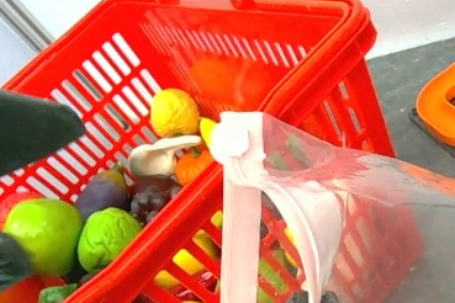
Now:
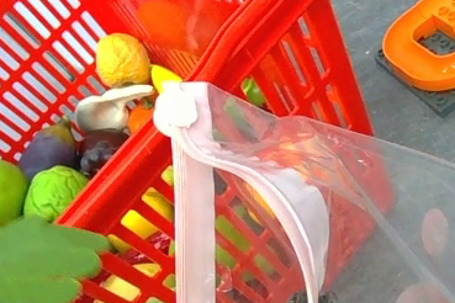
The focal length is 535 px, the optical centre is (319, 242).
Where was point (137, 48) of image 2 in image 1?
[188, 102]
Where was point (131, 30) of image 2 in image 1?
[184, 86]
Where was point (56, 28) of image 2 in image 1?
[117, 84]
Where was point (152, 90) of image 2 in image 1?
[199, 140]
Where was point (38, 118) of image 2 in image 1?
[95, 164]
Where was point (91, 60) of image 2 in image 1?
[146, 113]
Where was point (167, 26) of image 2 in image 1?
[216, 83]
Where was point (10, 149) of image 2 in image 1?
[68, 191]
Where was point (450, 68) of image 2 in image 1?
out of view
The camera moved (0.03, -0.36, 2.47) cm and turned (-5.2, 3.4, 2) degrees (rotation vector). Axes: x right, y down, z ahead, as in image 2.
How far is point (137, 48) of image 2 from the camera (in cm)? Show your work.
Same point in image 1: (188, 102)
Lens distortion: small
Without the rotation = (188, 102) rotated by (5.2, -3.4, -2) degrees = (144, 51)
Disparity in x = 144 - 137 = 7 px, too small to triangulate
Depth by eye ~ 59.0 cm
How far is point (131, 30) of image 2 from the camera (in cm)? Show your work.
Same point in image 1: (184, 86)
Lens distortion: small
Without the rotation = (184, 86) rotated by (5.2, -3.4, -2) degrees = (138, 34)
Disparity in x = 138 - 131 = 7 px, too small to triangulate
Depth by eye ~ 60.5 cm
